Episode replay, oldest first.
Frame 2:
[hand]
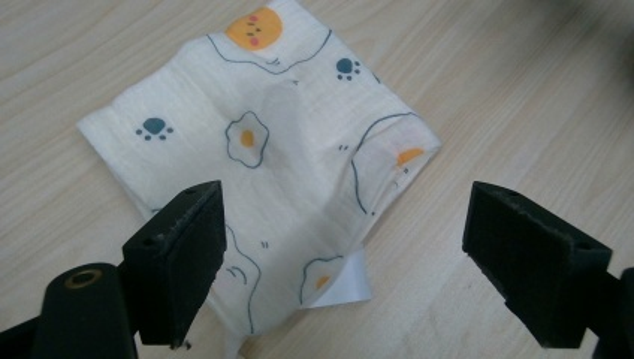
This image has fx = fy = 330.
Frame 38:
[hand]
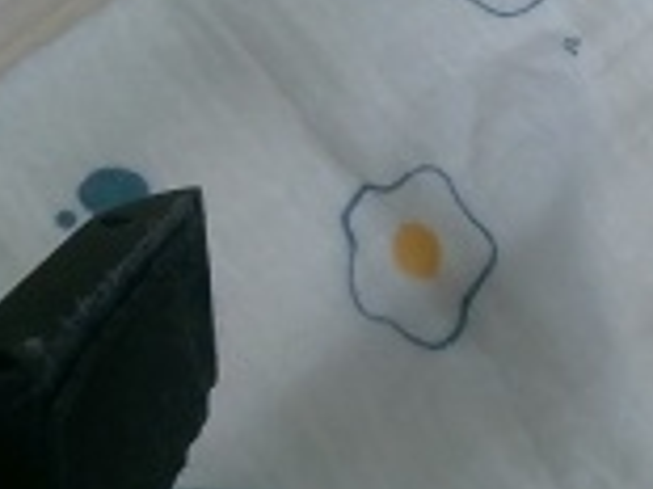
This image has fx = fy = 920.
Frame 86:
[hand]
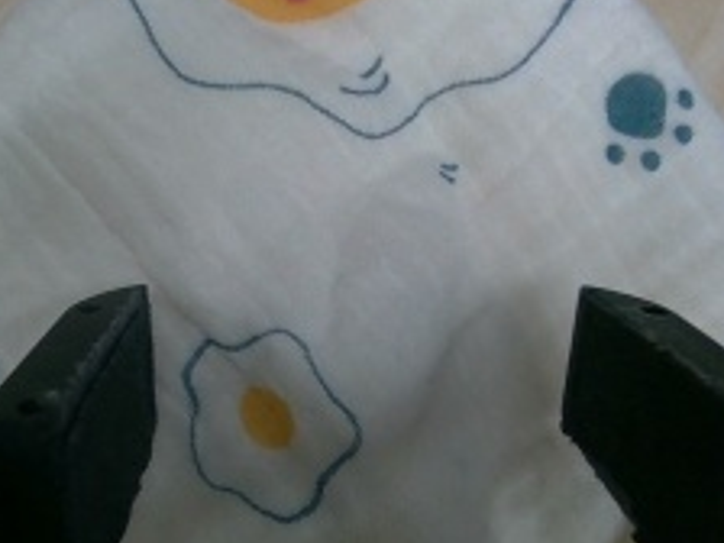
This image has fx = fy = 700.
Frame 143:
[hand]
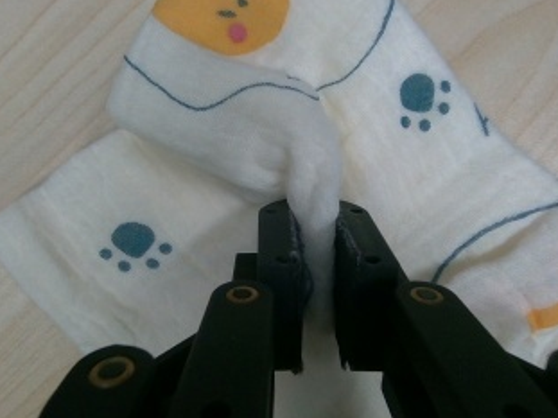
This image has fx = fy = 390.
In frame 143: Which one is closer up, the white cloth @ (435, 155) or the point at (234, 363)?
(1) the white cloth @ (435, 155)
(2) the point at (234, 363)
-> 2
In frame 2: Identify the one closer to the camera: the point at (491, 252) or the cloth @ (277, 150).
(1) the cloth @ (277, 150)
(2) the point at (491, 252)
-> 2
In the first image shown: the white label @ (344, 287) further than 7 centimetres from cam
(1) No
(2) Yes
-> 2
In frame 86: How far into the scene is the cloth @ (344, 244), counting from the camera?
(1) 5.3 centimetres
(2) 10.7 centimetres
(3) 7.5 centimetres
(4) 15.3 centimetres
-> 2
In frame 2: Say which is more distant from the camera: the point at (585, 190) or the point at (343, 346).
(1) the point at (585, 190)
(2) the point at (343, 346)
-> 1
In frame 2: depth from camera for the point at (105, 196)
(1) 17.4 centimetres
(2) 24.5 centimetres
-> 1
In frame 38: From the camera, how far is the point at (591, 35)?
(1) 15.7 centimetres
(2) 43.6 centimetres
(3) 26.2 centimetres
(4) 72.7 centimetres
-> 1
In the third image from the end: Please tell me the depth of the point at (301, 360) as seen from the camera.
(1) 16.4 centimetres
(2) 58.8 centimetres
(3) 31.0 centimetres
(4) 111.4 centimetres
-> 1
